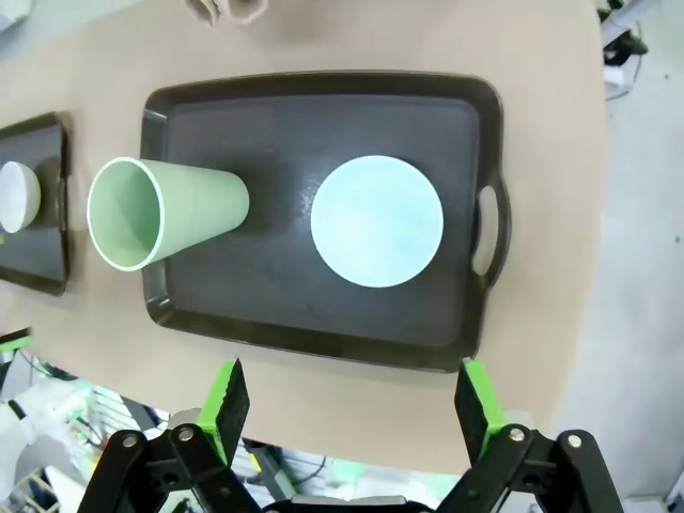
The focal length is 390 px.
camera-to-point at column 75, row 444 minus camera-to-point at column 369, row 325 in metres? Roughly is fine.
0.33 m
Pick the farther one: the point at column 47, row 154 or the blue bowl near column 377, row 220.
the point at column 47, row 154
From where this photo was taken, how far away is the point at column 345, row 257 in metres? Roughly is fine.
0.34 m
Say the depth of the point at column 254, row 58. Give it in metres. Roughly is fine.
0.37 m
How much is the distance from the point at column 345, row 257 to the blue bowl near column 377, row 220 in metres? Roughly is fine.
0.04 m
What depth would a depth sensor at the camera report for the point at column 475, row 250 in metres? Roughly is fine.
0.36 m
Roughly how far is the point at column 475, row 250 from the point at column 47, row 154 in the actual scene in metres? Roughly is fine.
0.62 m
